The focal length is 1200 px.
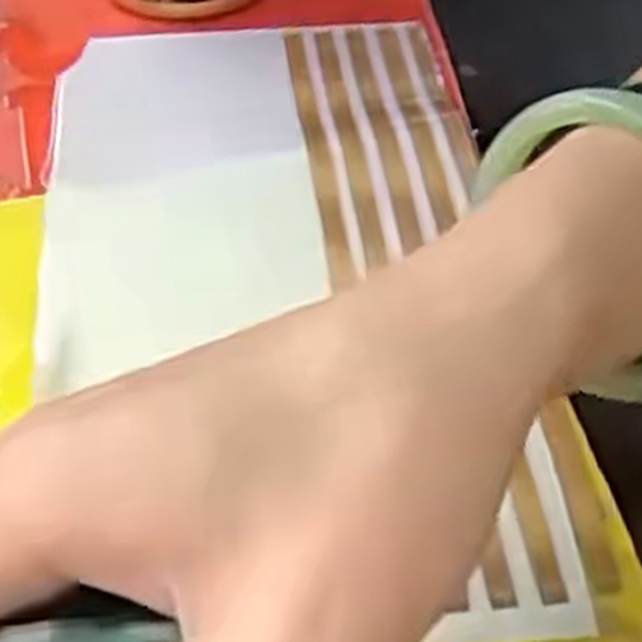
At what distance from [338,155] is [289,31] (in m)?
0.099

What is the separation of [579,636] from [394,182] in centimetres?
19.1

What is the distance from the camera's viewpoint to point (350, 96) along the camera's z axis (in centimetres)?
51.5

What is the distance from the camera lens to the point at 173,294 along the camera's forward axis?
0.438 metres

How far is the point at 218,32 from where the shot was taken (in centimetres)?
55.5

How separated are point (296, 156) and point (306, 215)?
33mm

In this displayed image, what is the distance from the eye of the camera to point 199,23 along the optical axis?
55.5 cm

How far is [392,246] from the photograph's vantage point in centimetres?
46.5

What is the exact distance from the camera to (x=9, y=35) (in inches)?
21.89

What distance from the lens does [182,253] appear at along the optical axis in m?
0.450

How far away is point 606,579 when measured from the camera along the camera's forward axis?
378mm

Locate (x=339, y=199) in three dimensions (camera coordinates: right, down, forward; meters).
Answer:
(0.007, -0.048, 0.474)

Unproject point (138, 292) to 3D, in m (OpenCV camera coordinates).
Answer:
(-0.066, -0.010, 0.433)

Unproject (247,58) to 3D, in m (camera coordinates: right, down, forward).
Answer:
(-0.035, -0.124, 0.556)

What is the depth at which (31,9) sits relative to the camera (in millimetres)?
564
